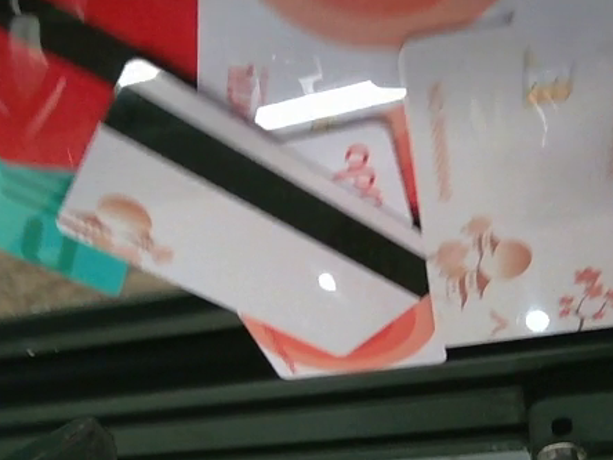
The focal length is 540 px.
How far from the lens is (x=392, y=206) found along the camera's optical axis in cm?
12.1

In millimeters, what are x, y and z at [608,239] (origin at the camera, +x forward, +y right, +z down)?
(121, 71, 2)

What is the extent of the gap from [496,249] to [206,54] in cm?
7.7

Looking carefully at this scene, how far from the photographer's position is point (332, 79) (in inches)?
4.11

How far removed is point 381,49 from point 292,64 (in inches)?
0.67

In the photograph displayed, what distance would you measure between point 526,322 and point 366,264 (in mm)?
48

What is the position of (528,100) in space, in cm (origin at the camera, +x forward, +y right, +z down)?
(10.2, 4.3, -2.5)

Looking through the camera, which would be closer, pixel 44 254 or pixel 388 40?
pixel 388 40

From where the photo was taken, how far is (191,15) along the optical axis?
10.0cm

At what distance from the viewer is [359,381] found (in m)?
0.172

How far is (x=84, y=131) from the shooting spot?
0.393 ft

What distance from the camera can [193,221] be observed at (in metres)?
0.130

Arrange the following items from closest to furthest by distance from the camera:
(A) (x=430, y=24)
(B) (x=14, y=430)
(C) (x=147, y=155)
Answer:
(A) (x=430, y=24), (C) (x=147, y=155), (B) (x=14, y=430)

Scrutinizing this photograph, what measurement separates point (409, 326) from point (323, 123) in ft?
0.221

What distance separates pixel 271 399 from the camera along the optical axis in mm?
188

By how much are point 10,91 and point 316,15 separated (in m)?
0.065

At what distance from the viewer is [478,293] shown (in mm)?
134

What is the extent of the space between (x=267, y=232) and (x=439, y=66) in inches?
2.15

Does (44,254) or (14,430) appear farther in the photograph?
(14,430)

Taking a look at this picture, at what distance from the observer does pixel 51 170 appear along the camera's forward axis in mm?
130

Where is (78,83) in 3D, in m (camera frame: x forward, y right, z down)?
(0.112, -0.045, -0.029)

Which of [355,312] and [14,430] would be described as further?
[14,430]

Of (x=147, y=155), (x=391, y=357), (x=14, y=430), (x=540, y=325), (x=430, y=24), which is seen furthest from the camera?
(x=14, y=430)
